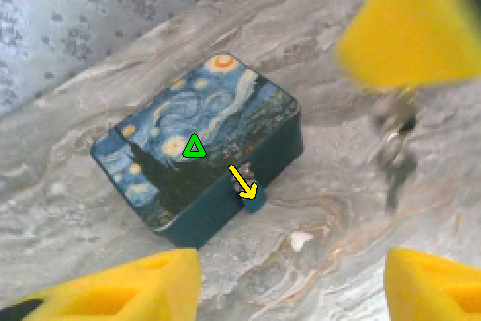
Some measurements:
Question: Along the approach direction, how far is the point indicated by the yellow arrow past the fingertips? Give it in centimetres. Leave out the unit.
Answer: 21

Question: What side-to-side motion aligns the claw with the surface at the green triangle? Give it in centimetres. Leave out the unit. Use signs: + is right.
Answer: -9

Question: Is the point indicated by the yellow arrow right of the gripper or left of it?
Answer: left

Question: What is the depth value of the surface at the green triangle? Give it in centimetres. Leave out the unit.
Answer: 32

